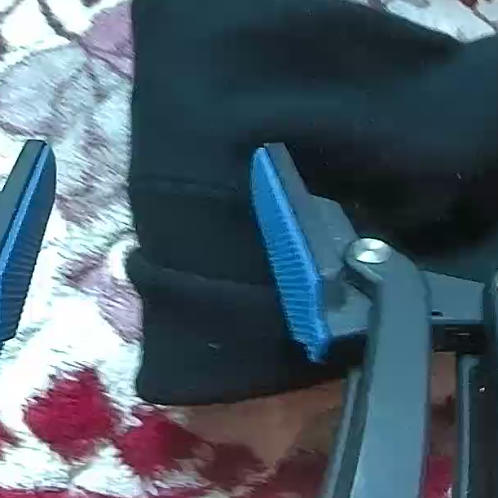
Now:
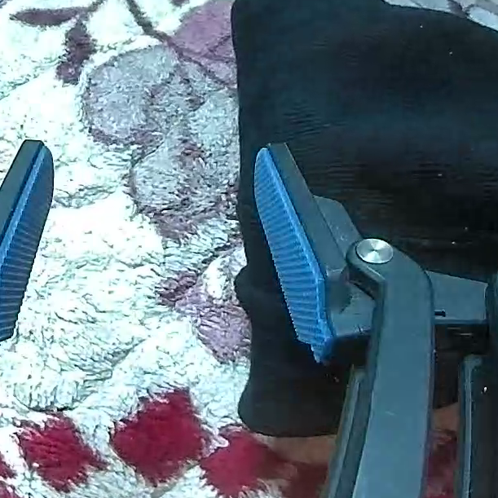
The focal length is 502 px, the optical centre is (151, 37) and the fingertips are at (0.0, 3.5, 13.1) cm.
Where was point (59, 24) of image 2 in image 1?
out of view
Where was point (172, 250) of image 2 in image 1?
[76, 234]
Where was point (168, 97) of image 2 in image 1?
[75, 92]
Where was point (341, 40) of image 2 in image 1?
[236, 32]
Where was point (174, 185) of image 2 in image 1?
[78, 173]
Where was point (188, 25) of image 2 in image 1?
[98, 25]
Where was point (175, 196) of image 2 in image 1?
[79, 183]
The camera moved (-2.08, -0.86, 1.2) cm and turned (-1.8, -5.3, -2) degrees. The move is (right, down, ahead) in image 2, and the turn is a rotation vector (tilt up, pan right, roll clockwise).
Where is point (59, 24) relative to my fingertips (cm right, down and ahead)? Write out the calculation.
In image 1: out of view, so can't triangulate
Estimated depth: about 23.2 cm
Right of the camera = (x - centre x) * depth / focal length = (59 - 151) * 23.2 / 502 = -4.3 cm
Down from the camera = (y - centre y) * depth / focal length = (24 - 37) * 23.2 / 502 = -0.6 cm
Offset = (right, down, depth) - fingertips = (-4.3, -0.6, 23.2) - (0.0, 3.5, 13.1) = (-4.3, -4.1, 10.1) cm
Between the fingers? no
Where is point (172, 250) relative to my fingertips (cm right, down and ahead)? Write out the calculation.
In image 1: (76, 234)
Lens distortion: too large to triangulate
Estimated depth: about 16.3 cm
Right of the camera: about 0.7 cm
Down from the camera: about 7.4 cm
Offset = (right, down, depth) - fingertips = (0.7, 7.4, 16.3) - (0.0, 3.5, 13.1) = (0.7, 3.9, 3.2) cm
Between the fingers? no
